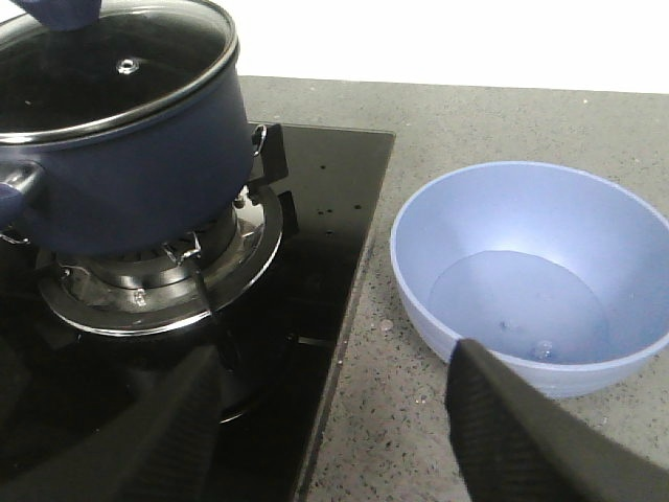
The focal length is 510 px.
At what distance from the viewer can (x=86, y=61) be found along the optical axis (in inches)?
10.69

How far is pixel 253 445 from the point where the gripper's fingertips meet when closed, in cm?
18.0

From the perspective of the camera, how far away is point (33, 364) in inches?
12.64

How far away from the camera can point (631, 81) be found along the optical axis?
51.6 cm

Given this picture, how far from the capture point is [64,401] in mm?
300

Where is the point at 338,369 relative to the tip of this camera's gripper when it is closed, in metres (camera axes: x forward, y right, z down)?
(0.190, -0.001, 0.046)

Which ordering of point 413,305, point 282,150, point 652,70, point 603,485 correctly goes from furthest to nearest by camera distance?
point 652,70
point 282,150
point 413,305
point 603,485

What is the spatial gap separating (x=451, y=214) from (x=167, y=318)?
0.635 feet

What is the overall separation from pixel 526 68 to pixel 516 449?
522 millimetres

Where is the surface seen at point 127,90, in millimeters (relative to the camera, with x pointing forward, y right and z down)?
(254, -104, -74)

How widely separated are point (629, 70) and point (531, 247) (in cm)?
28.9

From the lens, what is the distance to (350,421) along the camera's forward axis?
0.284 metres

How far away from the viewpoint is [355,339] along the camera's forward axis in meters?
0.323

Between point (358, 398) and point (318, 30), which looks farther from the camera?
point (318, 30)

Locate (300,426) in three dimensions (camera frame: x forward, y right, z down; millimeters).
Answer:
(279, -21, 101)

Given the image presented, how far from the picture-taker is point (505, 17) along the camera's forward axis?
1.630 ft

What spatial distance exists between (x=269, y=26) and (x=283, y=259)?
0.308 metres

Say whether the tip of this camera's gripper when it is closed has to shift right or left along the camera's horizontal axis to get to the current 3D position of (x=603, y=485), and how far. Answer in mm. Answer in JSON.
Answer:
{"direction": "right", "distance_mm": 31}

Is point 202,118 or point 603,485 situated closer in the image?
point 603,485

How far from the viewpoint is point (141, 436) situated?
77mm

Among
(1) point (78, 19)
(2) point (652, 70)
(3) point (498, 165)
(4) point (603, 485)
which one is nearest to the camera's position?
(4) point (603, 485)

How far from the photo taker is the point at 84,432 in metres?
0.285

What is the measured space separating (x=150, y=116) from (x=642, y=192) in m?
0.364

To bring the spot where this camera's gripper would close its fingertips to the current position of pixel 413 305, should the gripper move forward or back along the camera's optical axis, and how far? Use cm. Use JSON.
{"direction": "forward", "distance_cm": 13.4}

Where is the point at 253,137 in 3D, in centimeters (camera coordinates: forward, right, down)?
(38.1, -6.3, -7.6)

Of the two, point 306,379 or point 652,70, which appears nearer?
point 306,379

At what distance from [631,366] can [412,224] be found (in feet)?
0.440
